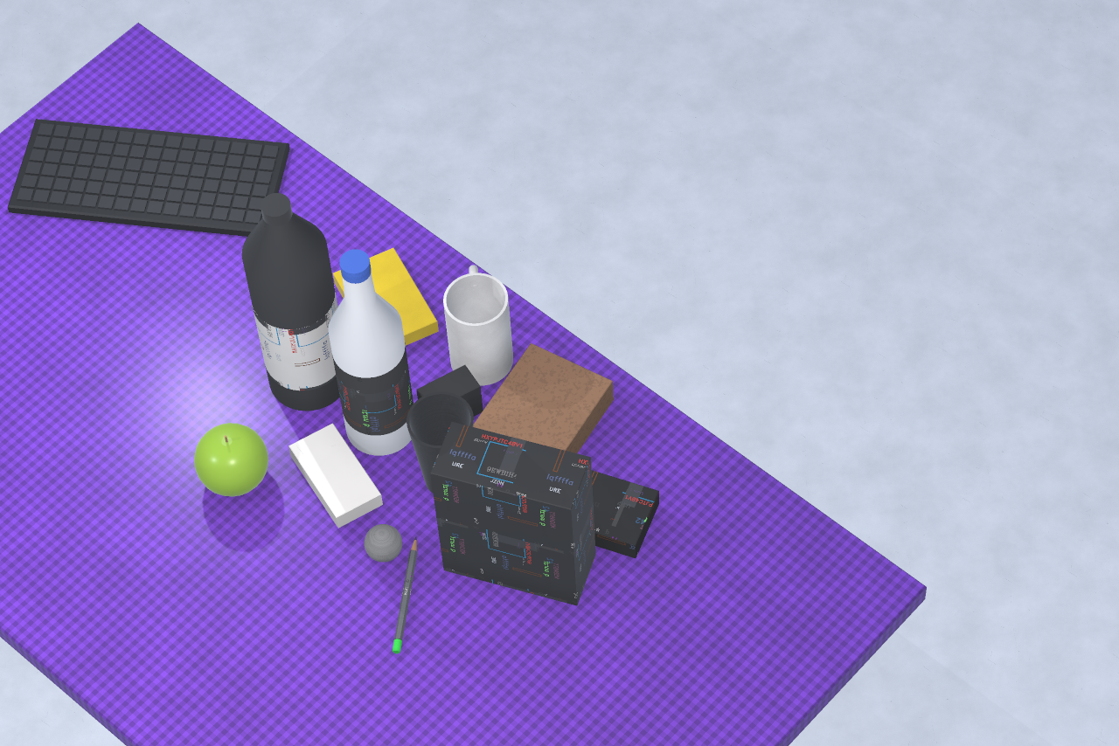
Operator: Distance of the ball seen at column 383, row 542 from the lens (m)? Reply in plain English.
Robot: The ball seen at column 383, row 542 sits about 2.95 m away.
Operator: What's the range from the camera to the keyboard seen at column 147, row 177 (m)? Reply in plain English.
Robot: 3.26 m from the camera.
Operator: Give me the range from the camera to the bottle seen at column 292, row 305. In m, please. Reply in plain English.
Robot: It's 2.93 m away.
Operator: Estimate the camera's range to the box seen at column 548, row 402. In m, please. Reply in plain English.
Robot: Depth: 3.04 m.
